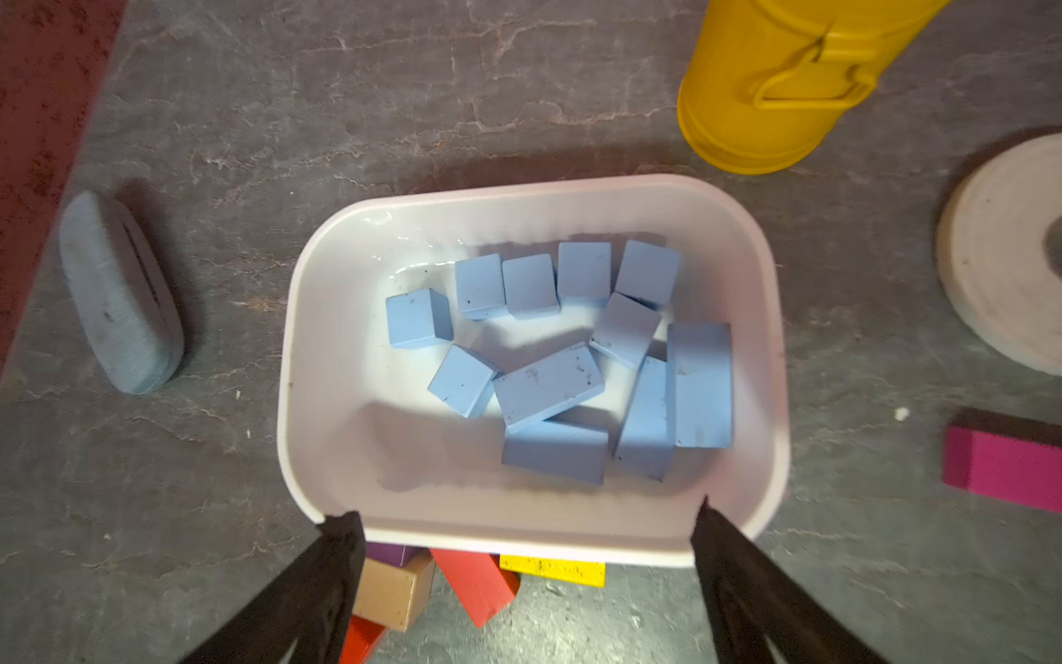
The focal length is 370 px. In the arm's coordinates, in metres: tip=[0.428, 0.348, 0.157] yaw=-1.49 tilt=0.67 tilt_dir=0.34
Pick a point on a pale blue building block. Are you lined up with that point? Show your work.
Pale blue building block: at (462, 383)
Where the gripper would land if lowered vertically: (569, 460)
Offset right in the picture ≈ -0.059 m
Offset up in the picture ≈ 0.040 m
Picture right, in the arm's axes = (cos(yaw), sin(yaw)) = (cos(-1.49), sin(-1.49)) = (0.081, -0.997)
Picture up, in the arm's axes = (-sin(yaw), cos(yaw)) = (0.997, 0.081)
Move = offset right × picture right + offset up × picture up = -0.059 × (0.081, -0.997) + 0.040 × (0.997, 0.081) = (0.035, 0.062) m
Goal = tip + move = (0.428, 0.348) + (0.035, 0.062) = (0.463, 0.410) m
Length of the move = √(0.035² + 0.062²) = 0.071 m
Lined up (within 0.02 m)? 0.071 ≥ 0.02, so no
